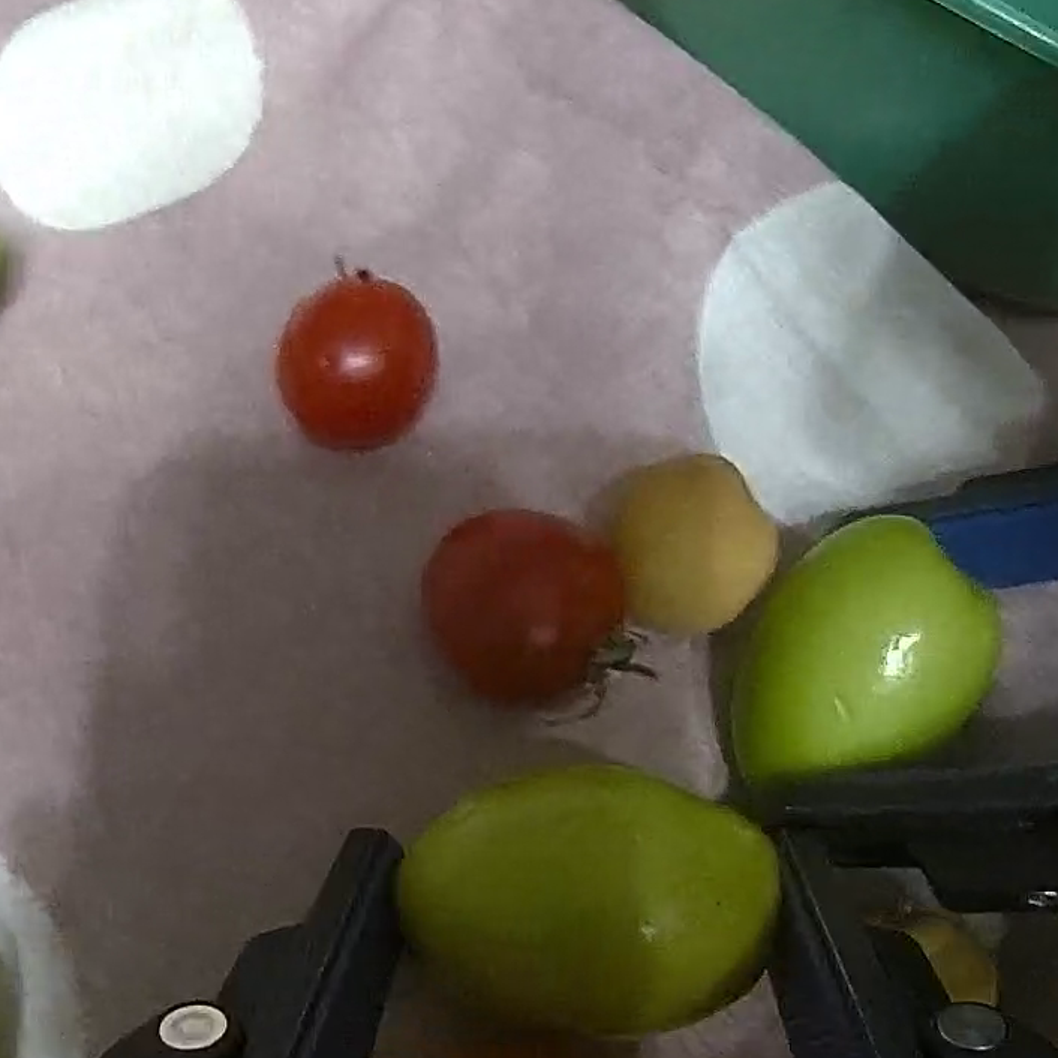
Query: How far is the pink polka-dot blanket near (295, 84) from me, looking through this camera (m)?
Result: 0.185 m.
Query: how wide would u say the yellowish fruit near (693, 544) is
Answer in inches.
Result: 1.0 in.
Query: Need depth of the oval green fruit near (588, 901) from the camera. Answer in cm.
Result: 9.4 cm.
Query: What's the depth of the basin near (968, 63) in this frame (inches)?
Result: 5.2 in.
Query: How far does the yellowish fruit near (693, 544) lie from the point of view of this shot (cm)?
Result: 13.2 cm.
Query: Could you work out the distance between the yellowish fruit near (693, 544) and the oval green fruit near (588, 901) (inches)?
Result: 2.3 in.
